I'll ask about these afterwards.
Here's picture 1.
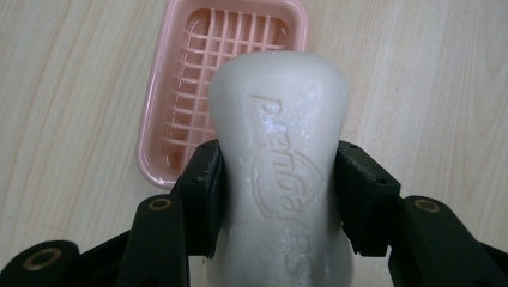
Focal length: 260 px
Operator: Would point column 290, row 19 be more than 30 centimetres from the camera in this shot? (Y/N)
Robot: N
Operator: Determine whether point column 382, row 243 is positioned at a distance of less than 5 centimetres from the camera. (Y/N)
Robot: N
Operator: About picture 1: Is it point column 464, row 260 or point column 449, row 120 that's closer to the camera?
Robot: Point column 464, row 260, it seems.
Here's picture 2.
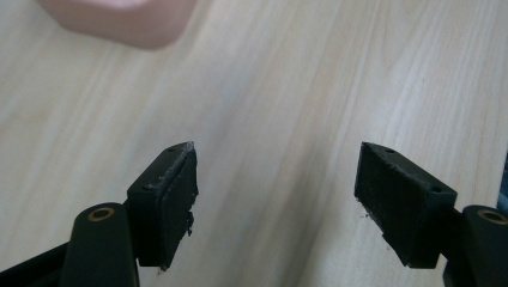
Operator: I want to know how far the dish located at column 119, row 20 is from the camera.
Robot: The camera is 13.0 centimetres from the dish located at column 119, row 20.
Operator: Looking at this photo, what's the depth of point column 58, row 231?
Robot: About 13.6 centimetres from the camera.
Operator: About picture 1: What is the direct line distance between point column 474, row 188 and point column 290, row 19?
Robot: About 16.0 centimetres.
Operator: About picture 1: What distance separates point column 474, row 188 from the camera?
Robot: I'd say 16.7 centimetres.
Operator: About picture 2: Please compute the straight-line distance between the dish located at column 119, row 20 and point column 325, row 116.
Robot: Close to 11.7 centimetres.
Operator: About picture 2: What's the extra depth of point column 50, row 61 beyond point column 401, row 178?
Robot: Estimated 7.8 centimetres.
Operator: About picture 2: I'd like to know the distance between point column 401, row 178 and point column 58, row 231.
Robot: ~16.2 centimetres
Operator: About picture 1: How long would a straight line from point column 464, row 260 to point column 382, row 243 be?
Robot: Approximately 2.4 centimetres.
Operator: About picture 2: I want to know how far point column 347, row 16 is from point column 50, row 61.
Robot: Close to 18.0 centimetres.
